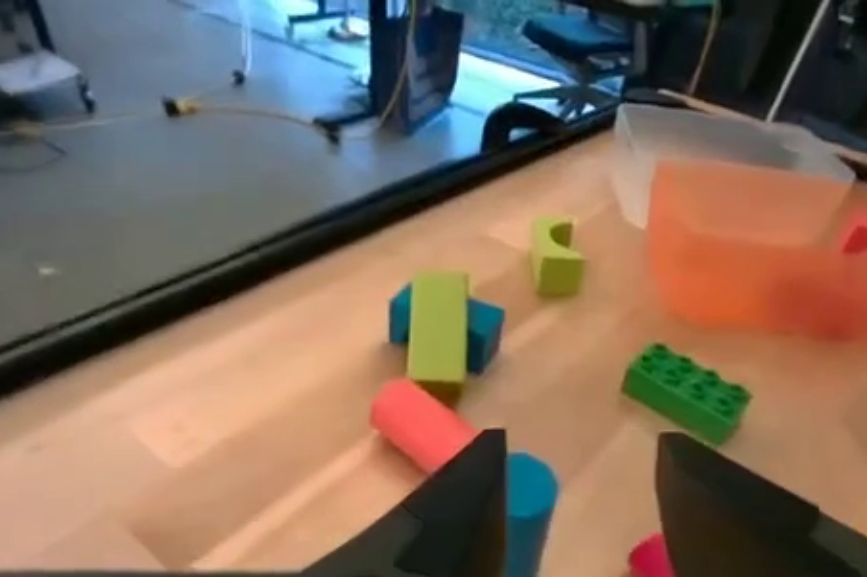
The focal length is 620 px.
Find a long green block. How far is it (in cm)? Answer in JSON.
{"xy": [681, 390], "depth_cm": 34.0}
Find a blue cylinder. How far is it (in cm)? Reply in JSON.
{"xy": [532, 485], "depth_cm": 22.4}
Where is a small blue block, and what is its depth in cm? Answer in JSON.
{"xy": [486, 315], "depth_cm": 35.5}
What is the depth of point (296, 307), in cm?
39.0
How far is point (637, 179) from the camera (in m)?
0.507
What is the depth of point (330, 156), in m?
2.580
